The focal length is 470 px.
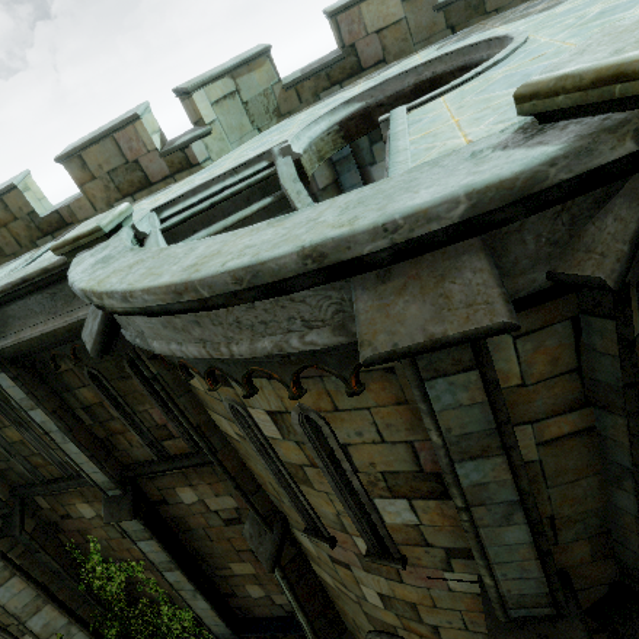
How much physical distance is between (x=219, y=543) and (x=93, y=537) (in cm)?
356

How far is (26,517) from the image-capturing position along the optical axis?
36.2 feet

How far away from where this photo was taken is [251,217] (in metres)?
7.09

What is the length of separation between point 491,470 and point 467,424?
568mm

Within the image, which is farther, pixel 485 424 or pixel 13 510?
pixel 13 510

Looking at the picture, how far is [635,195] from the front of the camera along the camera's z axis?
2658mm

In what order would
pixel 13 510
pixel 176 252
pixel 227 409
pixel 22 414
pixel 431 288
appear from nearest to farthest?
pixel 431 288 → pixel 176 252 → pixel 227 409 → pixel 22 414 → pixel 13 510

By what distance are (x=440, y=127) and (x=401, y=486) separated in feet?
11.3

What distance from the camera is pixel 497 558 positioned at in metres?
4.42

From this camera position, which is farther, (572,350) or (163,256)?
(163,256)

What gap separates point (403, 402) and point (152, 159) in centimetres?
821

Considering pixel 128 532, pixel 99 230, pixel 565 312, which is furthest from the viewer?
pixel 128 532

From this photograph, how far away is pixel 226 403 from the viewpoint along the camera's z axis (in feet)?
16.5

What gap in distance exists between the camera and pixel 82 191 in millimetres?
10311

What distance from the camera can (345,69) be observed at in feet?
35.4

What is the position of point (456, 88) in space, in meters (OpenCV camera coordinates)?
(1.52, -2.58, 5.50)

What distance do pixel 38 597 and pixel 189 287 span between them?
39.8ft

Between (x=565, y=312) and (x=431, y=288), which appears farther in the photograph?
(x=565, y=312)

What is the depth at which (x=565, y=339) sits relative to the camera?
3.49 meters

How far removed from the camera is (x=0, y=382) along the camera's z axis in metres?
8.21

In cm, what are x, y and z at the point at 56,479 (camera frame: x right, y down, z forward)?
(-621, 378, 1042)

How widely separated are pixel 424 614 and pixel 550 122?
595 centimetres

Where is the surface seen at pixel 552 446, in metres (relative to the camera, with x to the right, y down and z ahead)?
(1.97, 1.09, 4.01)
